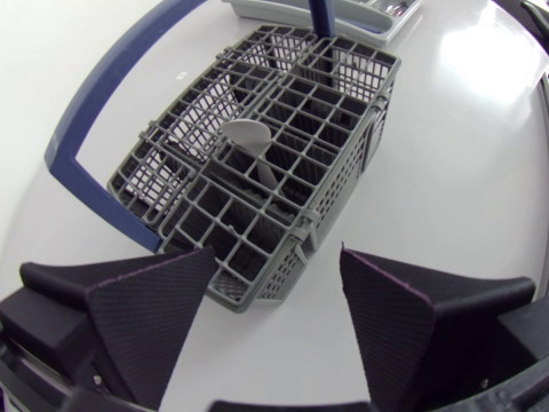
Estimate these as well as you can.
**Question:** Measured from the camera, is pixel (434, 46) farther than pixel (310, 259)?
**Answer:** Yes.

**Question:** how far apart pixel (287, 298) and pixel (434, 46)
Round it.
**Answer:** Approx. 46 cm.

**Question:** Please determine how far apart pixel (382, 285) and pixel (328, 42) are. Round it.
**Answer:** Approx. 21 cm.

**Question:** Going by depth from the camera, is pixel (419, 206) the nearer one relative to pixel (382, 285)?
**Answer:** No.

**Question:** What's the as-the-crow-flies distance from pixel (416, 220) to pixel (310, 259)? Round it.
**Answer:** Approx. 12 cm.

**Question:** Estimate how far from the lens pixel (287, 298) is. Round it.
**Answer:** Approx. 24 cm.

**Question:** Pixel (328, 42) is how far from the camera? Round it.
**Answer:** Approx. 19 cm.

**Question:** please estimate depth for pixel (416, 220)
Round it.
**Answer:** Approx. 24 cm.

